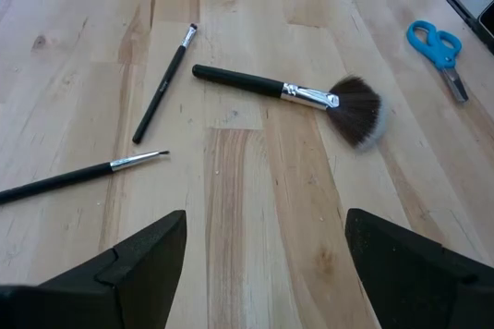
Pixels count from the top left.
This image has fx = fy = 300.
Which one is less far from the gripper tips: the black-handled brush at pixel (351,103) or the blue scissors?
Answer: black-handled brush
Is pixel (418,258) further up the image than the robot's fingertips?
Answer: no
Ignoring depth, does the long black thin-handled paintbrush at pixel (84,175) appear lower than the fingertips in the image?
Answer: no
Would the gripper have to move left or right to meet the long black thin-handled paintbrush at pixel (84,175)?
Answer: left
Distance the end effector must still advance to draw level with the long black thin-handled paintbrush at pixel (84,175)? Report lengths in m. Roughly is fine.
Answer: 0.06
